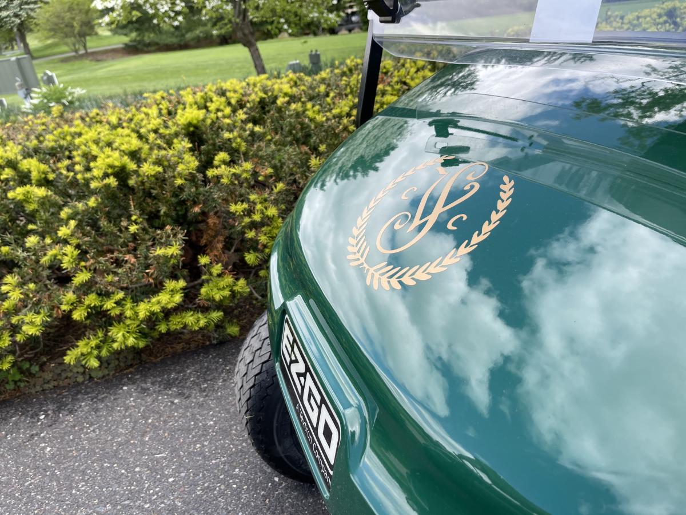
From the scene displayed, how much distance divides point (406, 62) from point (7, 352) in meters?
3.52

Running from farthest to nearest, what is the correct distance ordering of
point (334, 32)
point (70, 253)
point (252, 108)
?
point (334, 32), point (252, 108), point (70, 253)

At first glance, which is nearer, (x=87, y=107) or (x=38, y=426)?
(x=38, y=426)

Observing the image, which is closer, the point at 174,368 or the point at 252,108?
the point at 174,368

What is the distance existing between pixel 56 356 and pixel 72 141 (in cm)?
132

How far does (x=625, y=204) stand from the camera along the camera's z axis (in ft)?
3.13

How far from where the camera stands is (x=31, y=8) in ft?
28.0

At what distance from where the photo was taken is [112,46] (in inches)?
1085

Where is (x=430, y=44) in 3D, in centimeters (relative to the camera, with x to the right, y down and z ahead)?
(32, -77, 182)

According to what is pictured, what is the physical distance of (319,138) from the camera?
10.2 ft

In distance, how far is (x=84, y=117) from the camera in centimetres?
376

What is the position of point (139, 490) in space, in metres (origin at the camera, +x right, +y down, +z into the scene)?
(-0.78, 0.90, 1.94)

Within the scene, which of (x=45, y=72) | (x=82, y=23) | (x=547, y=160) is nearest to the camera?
(x=547, y=160)

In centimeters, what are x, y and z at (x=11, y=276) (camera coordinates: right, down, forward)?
(-152, 9, 230)

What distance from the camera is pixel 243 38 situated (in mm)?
8234

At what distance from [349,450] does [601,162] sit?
2.62 ft

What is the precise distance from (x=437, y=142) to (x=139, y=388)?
75.3 inches

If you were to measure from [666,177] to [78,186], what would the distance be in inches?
105

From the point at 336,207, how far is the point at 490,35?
30.7 inches

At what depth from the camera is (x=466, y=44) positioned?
67.0 inches

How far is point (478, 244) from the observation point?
104 cm

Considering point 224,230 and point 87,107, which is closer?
point 224,230

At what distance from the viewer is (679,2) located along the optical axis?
4.38ft
